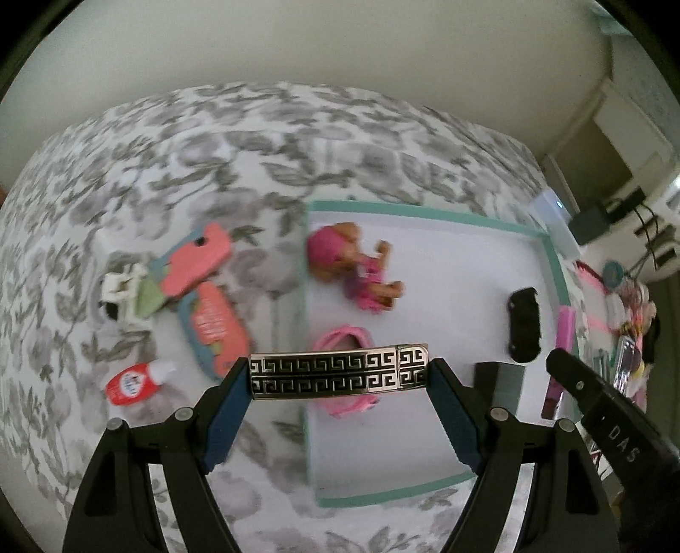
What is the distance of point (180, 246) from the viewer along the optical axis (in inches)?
7.42

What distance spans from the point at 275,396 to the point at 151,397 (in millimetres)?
146

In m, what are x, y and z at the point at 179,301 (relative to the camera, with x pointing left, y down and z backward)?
(0.123, 0.007, -0.175)

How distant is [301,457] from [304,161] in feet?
0.919

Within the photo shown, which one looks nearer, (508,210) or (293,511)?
(293,511)

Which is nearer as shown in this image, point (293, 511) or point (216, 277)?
point (293, 511)

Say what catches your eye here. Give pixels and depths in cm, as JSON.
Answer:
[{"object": "black toy car", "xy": [525, 325], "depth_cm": 20.3}, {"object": "floral cloth", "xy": [170, 148], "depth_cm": 24.6}, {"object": "pink doll", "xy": [361, 267], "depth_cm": 18.3}, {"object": "white clip", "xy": [117, 285], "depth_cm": 14.7}]

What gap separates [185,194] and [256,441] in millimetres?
245

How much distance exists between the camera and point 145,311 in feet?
0.544

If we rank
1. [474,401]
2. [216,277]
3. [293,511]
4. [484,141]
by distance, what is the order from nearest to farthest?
[474,401] < [293,511] < [216,277] < [484,141]

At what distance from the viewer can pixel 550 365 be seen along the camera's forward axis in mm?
120

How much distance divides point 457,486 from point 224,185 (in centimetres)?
36.6

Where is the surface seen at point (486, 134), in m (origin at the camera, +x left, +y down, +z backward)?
(-0.265, -0.283, -0.349)

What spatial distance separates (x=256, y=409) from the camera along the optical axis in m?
0.175

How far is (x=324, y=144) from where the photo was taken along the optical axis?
25.7 centimetres

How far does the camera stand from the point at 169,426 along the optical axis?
6.2 cm

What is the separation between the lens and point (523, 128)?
1.200 ft

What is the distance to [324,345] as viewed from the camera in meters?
0.180
